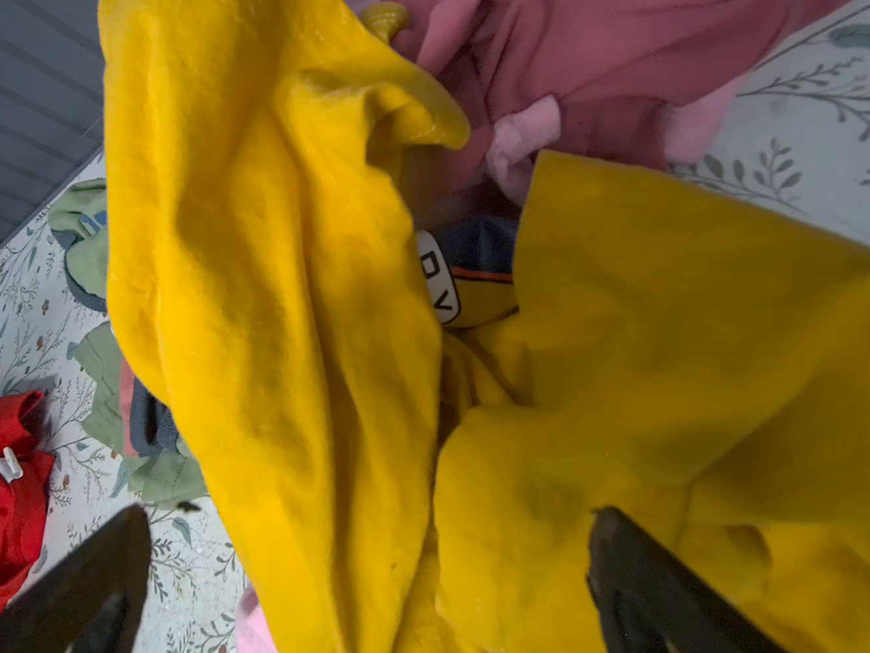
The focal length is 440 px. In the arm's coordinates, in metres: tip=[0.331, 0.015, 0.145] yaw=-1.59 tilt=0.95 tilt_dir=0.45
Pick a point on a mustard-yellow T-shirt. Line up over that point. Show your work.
Mustard-yellow T-shirt: at (276, 235)
Going straight down, the gripper lands at: (446, 506)
Gap right in the picture ≈ -0.041 m
Gap up in the picture ≈ 0.077 m
Picture right, in the arm's axes = (cos(yaw), sin(yaw)) = (cos(-1.59), sin(-1.59)) = (-0.019, -1.000)
Picture up, in the arm's axes = (-sin(yaw), cos(yaw)) = (1.000, -0.019)
Move = gap right × picture right + gap up × picture up = -0.041 × (-0.019, -1.000) + 0.077 × (1.000, -0.019) = (0.078, 0.040) m
Goal = tip + move = (0.331, 0.015) + (0.078, 0.040) = (0.409, 0.055) m
Distance to move = √(0.078² + 0.040²) = 0.088 m
Already lined up (within 0.02 m)? 0.088 ≥ 0.02, so no
